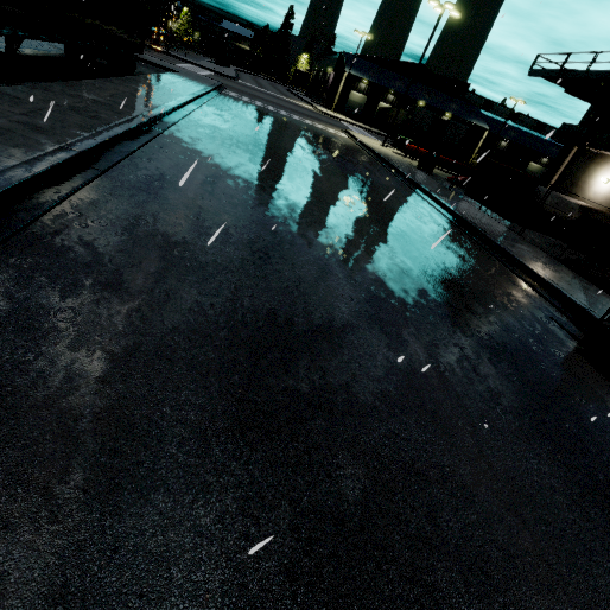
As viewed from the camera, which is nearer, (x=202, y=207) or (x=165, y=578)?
(x=165, y=578)

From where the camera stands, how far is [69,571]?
6.66 ft

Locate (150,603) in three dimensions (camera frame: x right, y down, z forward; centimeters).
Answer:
(-84, 160, 206)

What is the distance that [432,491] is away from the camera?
3448 mm

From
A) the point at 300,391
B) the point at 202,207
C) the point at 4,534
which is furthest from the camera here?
the point at 202,207

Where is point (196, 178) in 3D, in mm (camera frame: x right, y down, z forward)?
(-2464, -2871, 8334)

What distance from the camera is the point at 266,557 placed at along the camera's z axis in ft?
8.15

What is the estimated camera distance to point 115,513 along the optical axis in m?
2.34

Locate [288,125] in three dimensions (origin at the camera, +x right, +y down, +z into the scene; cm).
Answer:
(-106, -1152, 2376)

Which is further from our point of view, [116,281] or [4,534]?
[116,281]

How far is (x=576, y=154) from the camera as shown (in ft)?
80.6

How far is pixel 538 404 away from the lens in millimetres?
5417

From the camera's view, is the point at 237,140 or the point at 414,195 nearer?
the point at 237,140

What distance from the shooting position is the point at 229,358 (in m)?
3.87

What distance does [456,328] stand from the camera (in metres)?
6.56

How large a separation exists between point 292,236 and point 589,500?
5635mm

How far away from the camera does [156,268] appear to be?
4739 millimetres

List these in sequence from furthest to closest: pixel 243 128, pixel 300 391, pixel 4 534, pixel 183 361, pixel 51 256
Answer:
pixel 243 128 > pixel 51 256 > pixel 300 391 > pixel 183 361 > pixel 4 534

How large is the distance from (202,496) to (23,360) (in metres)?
1.82

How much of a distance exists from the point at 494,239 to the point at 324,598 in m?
13.0

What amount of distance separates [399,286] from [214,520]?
5533 millimetres

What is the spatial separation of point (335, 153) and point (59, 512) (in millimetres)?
20092

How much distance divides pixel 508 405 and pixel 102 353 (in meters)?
4.84
